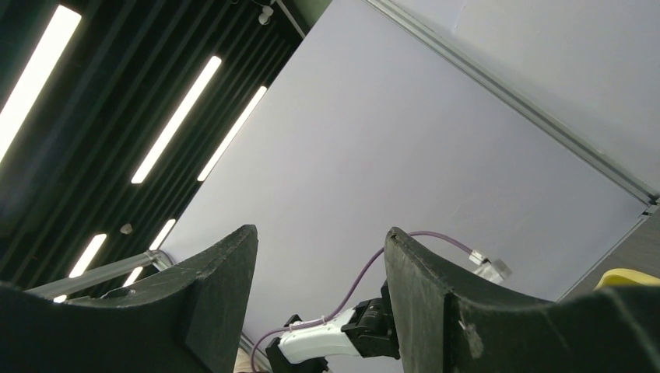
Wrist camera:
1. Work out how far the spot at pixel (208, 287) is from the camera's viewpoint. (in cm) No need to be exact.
The spot at pixel (208, 287) lies at roughly 9 centimetres from the camera.
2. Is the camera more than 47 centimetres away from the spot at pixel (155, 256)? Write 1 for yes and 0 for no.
1
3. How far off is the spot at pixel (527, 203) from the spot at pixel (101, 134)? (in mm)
The real-world distance between the spot at pixel (101, 134) and the spot at pixel (527, 203) is approximately 2331 millimetres.
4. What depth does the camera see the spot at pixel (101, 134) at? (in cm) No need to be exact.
The spot at pixel (101, 134) lies at roughly 210 centimetres from the camera.
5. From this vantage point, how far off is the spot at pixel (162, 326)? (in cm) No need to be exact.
Measured from the camera, the spot at pixel (162, 326) is 6 centimetres away.
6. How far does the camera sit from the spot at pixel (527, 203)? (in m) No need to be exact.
The spot at pixel (527, 203) sits 0.86 metres from the camera.
